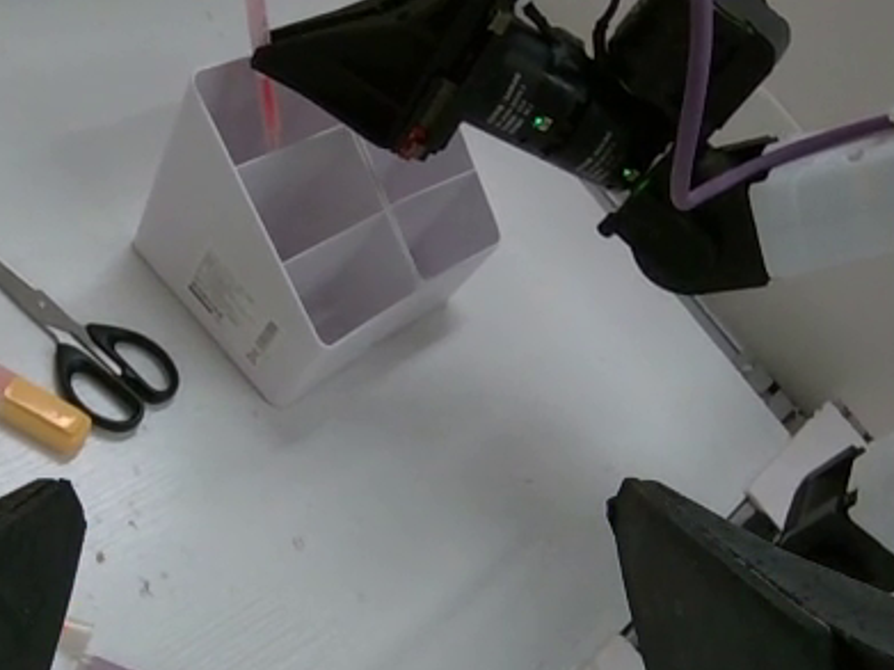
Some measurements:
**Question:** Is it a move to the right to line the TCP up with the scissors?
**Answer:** no

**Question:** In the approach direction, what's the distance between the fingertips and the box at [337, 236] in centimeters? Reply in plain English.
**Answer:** 30.5cm forward.

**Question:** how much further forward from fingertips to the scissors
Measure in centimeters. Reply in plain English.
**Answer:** Roughly 24.4cm.

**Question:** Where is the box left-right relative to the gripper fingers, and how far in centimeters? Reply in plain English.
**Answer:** Just about 1.8cm left.

